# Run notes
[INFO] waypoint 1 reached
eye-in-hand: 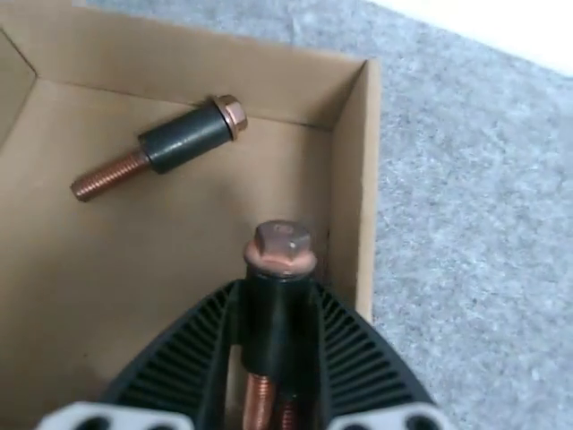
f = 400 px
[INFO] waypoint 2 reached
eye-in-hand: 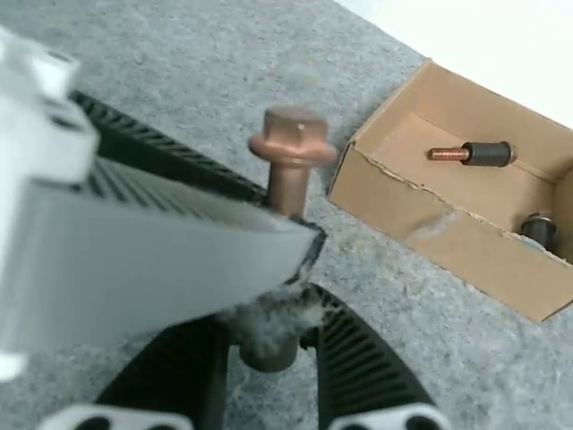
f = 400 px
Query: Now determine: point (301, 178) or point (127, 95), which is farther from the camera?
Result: point (127, 95)
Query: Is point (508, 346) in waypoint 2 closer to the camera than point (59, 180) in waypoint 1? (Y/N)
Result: N
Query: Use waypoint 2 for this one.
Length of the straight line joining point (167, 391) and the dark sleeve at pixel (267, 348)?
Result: about 30 mm
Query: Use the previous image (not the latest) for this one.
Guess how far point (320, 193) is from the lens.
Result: about 178 mm
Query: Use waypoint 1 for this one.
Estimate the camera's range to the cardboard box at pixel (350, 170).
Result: about 148 mm
